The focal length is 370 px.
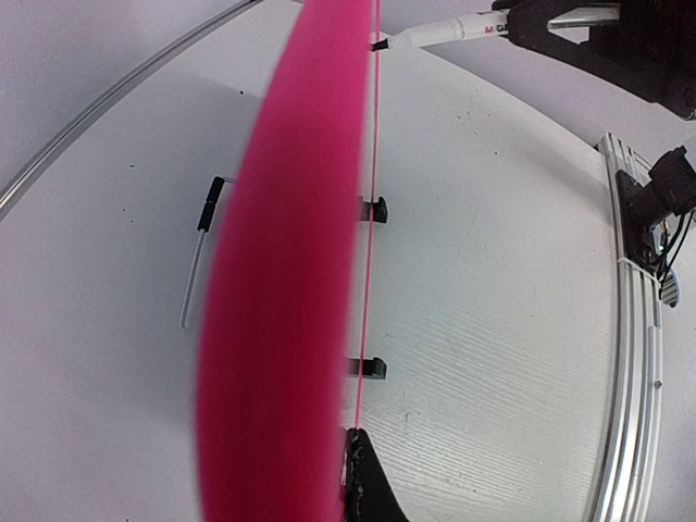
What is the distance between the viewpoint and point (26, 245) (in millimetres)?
288

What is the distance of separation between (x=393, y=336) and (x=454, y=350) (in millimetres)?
61

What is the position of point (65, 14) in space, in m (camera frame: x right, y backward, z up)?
(-0.326, -0.292, 0.286)

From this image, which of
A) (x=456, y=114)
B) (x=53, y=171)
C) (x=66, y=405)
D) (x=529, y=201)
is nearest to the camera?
(x=66, y=405)

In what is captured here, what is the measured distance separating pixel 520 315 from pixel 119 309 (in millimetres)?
393

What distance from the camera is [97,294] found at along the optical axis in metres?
0.29

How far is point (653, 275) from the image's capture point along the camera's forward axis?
1.388 ft

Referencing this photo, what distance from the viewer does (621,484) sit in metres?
0.27

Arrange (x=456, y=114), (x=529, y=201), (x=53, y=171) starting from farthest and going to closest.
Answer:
(x=456, y=114) > (x=529, y=201) > (x=53, y=171)

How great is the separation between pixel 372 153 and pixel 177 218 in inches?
8.98

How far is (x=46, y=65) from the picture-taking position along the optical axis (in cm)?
30.8

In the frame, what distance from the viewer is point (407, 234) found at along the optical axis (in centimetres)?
37.7

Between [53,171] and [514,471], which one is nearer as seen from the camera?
[514,471]

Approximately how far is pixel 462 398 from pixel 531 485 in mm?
119

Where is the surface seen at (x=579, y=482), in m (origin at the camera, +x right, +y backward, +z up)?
(0.249, -0.277, -0.236)

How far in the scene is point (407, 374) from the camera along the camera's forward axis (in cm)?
30.7

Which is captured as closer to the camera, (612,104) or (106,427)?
(106,427)

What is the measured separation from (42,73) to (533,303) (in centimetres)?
63.6

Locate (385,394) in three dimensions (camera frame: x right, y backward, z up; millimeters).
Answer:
(39, -296, -118)

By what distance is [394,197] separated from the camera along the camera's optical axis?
39.7 centimetres

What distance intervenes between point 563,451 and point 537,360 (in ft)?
0.34

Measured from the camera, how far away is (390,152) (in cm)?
43.0
